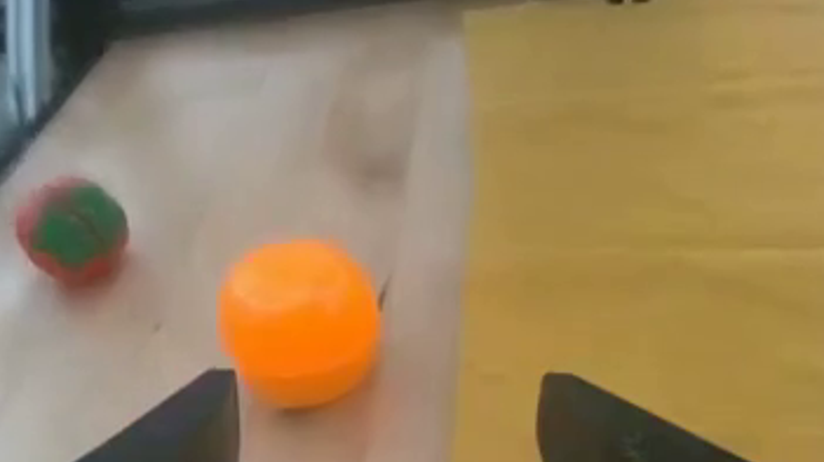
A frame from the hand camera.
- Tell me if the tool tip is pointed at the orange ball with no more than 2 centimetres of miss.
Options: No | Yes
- No
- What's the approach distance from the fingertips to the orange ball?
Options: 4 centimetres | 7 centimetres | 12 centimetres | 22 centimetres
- 12 centimetres
